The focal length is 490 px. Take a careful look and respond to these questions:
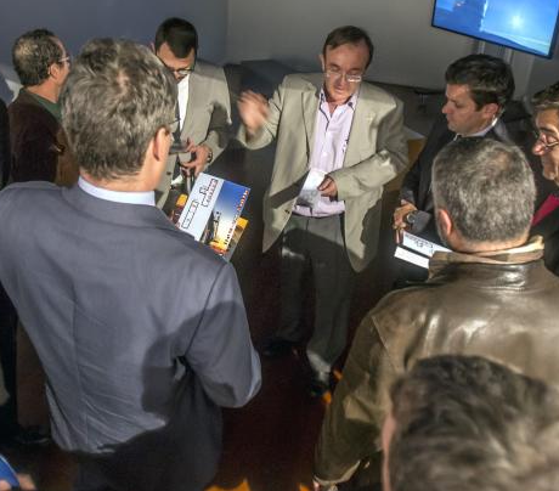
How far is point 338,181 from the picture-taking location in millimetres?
2031

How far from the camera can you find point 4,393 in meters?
2.03

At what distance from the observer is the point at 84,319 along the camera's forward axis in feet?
3.57

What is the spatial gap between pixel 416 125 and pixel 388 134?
443 cm

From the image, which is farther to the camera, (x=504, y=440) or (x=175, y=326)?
(x=175, y=326)

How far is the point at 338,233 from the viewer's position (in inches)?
89.1

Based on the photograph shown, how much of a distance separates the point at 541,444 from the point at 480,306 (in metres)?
0.56

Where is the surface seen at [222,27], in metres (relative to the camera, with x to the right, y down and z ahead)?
(-0.87, -3.38, 7.51)

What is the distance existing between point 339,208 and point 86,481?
1414 millimetres

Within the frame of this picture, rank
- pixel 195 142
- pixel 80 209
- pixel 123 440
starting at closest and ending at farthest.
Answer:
1. pixel 80 209
2. pixel 123 440
3. pixel 195 142

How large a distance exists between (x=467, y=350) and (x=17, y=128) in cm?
171

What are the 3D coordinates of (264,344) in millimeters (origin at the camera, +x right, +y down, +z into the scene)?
(-81, 553, 2788)

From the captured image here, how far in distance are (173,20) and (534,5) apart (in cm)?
463

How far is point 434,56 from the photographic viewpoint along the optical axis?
724 cm

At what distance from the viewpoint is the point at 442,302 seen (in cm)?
107

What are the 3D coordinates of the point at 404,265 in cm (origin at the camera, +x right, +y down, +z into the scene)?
(69, 11, 268)

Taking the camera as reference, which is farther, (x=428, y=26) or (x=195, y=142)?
(x=428, y=26)

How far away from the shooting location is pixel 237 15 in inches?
302

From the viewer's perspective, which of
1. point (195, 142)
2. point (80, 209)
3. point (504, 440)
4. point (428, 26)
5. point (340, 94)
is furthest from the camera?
point (428, 26)

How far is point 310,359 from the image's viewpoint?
8.20 ft

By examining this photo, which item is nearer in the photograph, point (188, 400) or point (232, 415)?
point (188, 400)

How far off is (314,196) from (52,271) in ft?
4.24

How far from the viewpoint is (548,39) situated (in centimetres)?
506
